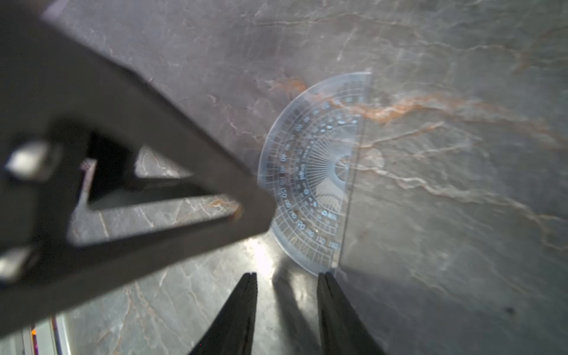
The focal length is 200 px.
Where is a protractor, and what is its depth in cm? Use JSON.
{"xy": [308, 149], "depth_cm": 11.5}
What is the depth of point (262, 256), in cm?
11.2
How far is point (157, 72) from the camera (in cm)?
18.7
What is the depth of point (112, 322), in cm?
14.3
